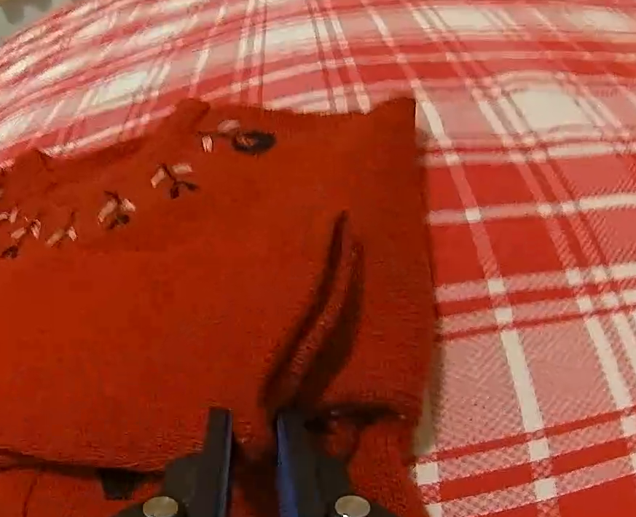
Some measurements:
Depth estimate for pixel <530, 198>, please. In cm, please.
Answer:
20.2
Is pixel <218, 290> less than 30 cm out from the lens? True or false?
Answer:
true
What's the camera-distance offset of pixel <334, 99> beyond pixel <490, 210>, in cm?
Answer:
8.4
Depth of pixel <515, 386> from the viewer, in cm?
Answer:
14.3
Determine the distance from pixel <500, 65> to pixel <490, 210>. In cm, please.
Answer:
16.4
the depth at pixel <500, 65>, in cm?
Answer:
29.4
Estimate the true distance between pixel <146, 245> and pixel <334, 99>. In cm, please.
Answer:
15.5
